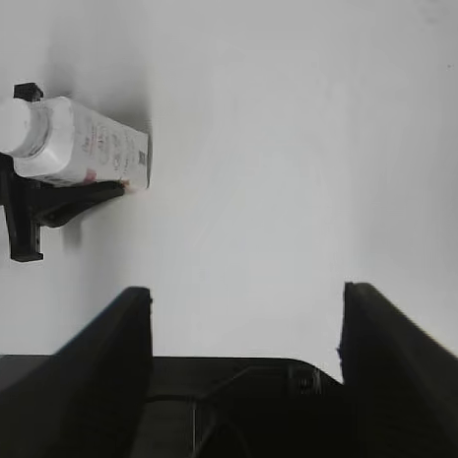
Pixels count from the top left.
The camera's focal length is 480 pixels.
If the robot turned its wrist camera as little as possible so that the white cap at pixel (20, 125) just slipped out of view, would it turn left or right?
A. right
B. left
A
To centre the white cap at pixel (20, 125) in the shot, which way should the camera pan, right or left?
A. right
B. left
B
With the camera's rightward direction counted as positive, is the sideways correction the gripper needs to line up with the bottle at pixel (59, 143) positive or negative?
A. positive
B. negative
B
